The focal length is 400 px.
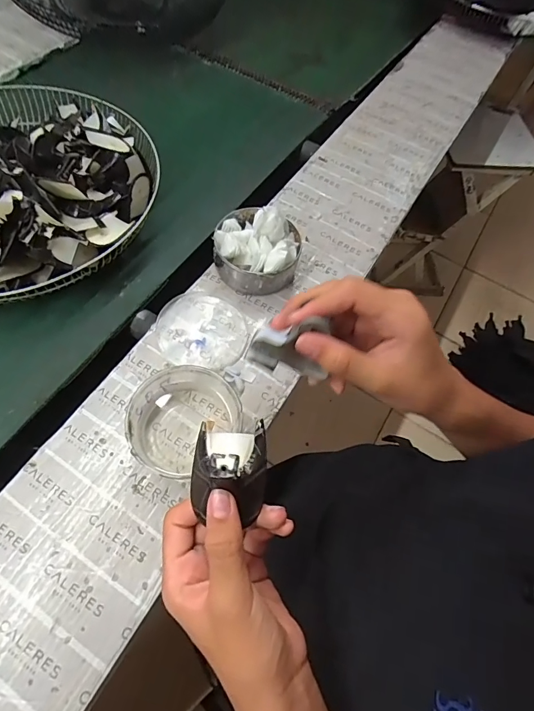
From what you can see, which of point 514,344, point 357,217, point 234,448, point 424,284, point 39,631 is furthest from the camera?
point 424,284

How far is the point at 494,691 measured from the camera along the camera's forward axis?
0.20m

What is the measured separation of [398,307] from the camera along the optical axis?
0.26m

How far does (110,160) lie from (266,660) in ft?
1.97

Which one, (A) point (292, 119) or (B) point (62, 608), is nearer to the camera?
(B) point (62, 608)

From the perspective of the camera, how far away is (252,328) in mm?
544

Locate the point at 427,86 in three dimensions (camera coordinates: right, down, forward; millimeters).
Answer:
(361, -606, 905)

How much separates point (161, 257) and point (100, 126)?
0.704 feet

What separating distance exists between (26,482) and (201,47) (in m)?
1.07

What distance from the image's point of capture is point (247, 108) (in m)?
0.83

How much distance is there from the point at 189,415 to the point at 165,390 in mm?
41

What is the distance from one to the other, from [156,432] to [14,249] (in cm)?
28.4

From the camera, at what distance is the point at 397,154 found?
0.77m

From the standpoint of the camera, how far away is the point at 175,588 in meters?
0.26

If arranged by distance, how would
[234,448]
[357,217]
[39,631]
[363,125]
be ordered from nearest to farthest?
[234,448]
[39,631]
[357,217]
[363,125]

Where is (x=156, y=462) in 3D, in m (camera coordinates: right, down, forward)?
(-0.121, 0.116, 0.439)

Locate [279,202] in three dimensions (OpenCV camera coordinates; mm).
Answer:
(20, -256, 664)

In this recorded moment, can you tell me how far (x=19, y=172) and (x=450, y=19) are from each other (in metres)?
1.21

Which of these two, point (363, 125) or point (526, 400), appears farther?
point (526, 400)

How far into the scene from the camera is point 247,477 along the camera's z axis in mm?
266

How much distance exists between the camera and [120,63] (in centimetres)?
83.7

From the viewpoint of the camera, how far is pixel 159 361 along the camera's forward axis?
507 mm

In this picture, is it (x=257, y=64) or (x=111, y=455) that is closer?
(x=111, y=455)
